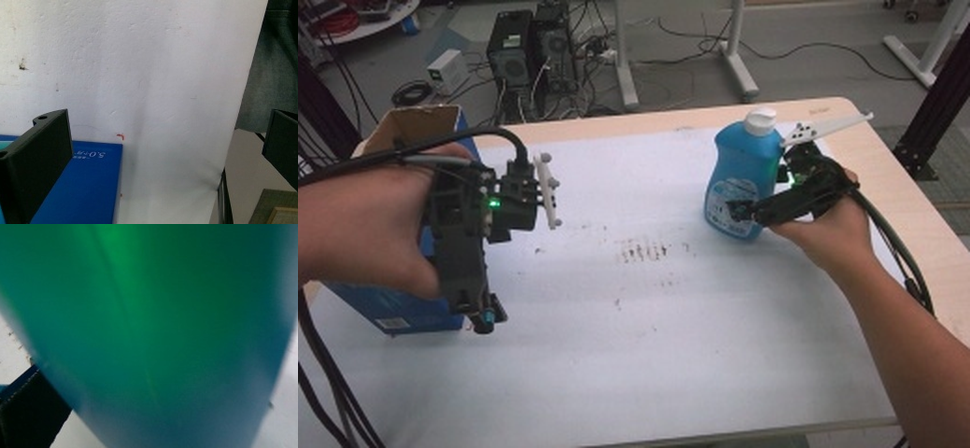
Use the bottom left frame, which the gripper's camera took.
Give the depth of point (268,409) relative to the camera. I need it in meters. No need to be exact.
0.14 meters.
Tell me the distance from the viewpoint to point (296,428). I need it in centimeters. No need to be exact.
13 centimeters.
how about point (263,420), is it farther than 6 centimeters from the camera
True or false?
True.
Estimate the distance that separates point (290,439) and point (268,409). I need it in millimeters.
18 millimeters.
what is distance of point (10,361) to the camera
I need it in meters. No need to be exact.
0.20 meters.
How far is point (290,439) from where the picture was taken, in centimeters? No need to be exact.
13 centimeters.
